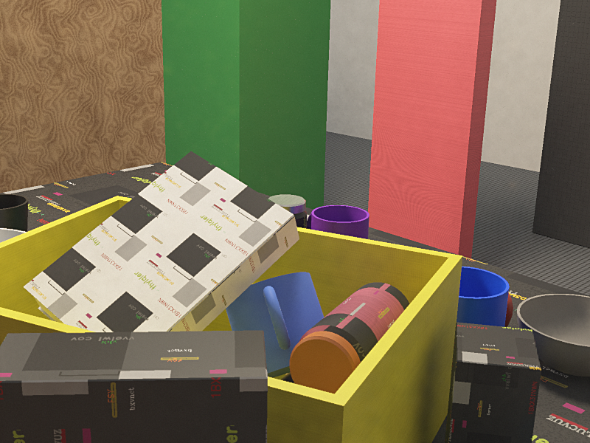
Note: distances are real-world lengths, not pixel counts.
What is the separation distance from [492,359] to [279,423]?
0.21 meters

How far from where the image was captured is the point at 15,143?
4.940 feet

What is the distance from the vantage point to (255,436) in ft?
1.47

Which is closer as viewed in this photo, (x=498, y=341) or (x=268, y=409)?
(x=268, y=409)

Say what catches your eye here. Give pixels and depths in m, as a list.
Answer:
- mug [293,312]: 0.701 m
- jar [345,337]: 0.630 m
- book [168,255]: 0.697 m

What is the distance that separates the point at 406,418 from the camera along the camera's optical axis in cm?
65.6

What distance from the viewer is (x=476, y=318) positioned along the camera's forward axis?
83.1cm

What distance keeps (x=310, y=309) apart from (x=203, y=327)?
3.81 inches

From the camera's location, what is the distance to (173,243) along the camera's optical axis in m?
0.70

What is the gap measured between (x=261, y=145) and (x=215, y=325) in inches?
74.45

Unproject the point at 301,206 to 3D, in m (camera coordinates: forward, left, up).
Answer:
(1.124, -0.009, 0.021)

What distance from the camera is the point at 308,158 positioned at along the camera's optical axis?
9.632 feet

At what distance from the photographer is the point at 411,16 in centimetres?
249.6

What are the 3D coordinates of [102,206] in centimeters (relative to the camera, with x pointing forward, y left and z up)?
(88.0, 21.1, 1.7)

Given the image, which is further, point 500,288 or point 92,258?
point 500,288

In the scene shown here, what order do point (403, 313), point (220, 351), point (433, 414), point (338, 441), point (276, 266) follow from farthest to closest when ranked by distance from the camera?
point (276, 266) → point (433, 414) → point (403, 313) → point (338, 441) → point (220, 351)

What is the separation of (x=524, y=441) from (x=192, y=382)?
340mm

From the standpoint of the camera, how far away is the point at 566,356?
854 mm
